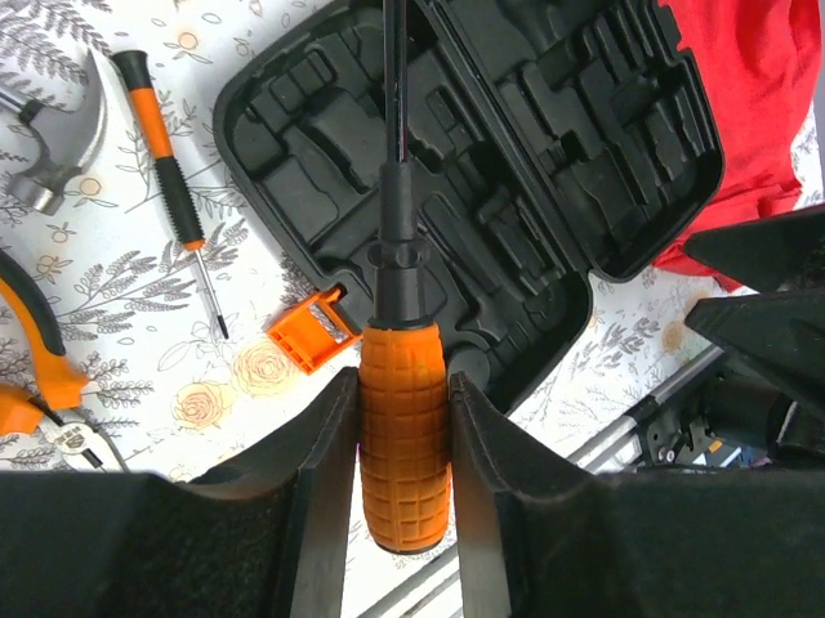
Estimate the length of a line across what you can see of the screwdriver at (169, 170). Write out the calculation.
Real size ≈ 14.6 cm
Edge pixels: (127, 50), (229, 337)
Size in pixels = sqrt((229 - 127)^2 + (337 - 50)^2) = 305 px
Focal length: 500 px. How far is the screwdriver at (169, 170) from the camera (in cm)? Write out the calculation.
Distance = focal length * real size / size in pixels = 500 * 14.6 / 305 = 23.9 cm
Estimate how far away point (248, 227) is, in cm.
27.4
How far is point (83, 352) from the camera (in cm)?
24.5
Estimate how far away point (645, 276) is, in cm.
42.4
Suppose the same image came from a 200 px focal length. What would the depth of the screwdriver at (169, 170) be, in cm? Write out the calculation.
Distance = focal length * real size / size in pixels = 200 * 14.6 / 305 = 9.6 cm
